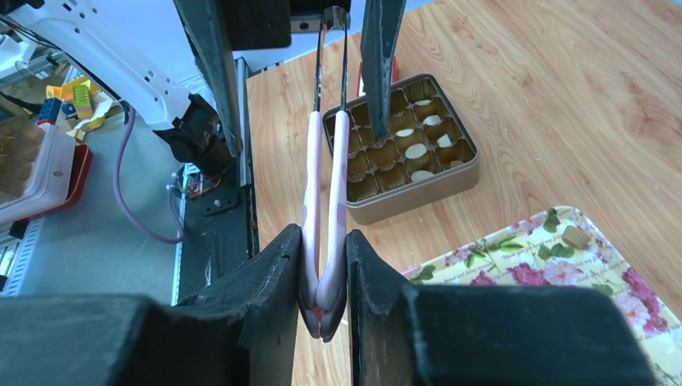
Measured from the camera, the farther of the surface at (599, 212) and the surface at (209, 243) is the surface at (209, 243).
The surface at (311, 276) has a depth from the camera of 117 millimeters.
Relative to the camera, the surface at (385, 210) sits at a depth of 473 millimeters.
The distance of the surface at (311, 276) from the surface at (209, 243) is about 485 millimeters.
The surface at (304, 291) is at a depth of 116 millimeters.
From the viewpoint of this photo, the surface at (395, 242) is 469 millimeters away.
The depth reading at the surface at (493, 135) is 506 millimeters.
